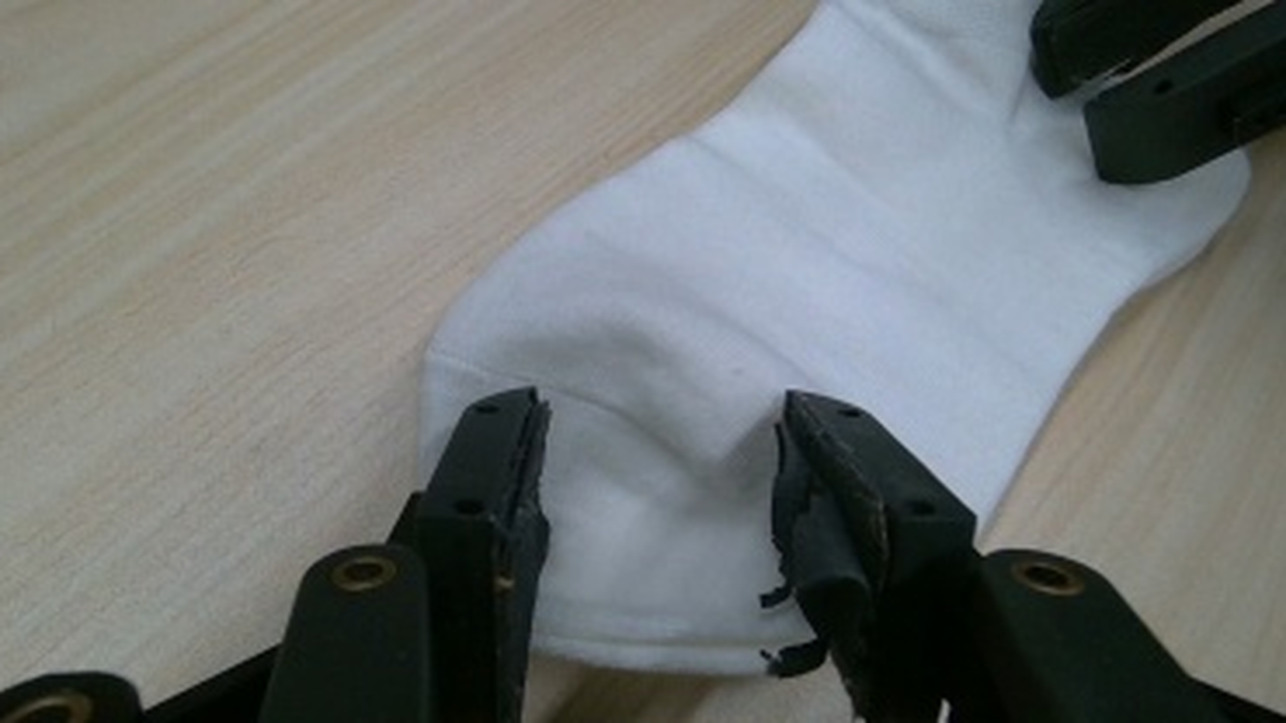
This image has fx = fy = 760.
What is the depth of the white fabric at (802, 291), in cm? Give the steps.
Real span ≈ 8.1 cm
Edges: (683, 139), (970, 506)
Span in the image = √((970 − 683)² + (506 − 139)²) = 466 px
Depth = focal length × real span / span in the image = 760 × 8.1 / 466 = 13.2 cm
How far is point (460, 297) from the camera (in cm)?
12.9
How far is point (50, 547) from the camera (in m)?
0.104
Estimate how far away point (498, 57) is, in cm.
15.7
